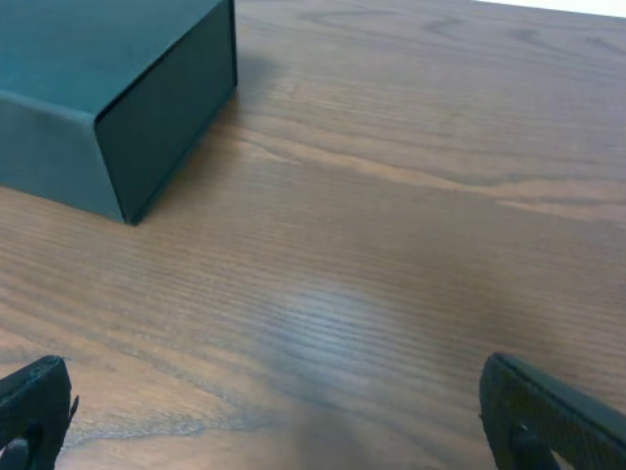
(1) I wonder if the container located at x=51, y=98 is further away from the camera than point x=369, y=192. Reply YES or NO.
Solution: NO
(2) Report the point-to-point distance between the container located at x=51, y=98 and point x=33, y=55.
Solution: Around 48 mm
(3) In terms of distance from the camera, by what margin does point x=300, y=56 exceed point x=291, y=251?
Solution: Around 149 mm
(4) Does the camera see point x=33, y=55 from a shorter distance than point x=236, y=172? Reply YES or NO.
Solution: YES
(5) What's the camera's distance to point x=82, y=90?
Solution: Around 210 mm
